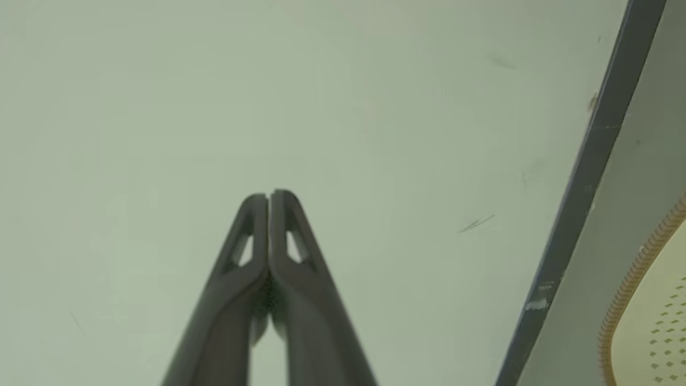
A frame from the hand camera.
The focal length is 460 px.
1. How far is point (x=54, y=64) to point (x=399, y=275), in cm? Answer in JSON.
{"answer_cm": 57.0}
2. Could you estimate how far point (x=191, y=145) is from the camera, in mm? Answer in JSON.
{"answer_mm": 537}
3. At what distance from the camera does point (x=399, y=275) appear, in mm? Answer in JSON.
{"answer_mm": 758}
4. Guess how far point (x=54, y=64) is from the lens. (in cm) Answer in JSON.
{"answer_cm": 43.9}
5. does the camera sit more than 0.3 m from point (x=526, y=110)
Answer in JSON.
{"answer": true}
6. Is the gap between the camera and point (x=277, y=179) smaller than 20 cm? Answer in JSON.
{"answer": false}
